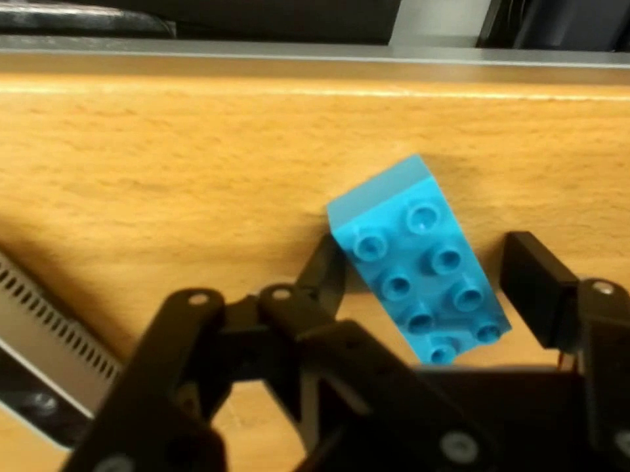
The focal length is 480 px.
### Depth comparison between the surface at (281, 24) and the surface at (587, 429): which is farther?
I think the surface at (281, 24).

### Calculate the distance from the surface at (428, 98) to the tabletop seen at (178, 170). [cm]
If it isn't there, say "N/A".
My estimate is 8 centimetres.

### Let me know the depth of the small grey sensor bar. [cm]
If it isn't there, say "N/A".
Estimated at 15 centimetres.

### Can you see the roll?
no

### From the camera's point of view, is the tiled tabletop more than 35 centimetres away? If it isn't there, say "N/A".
N/A

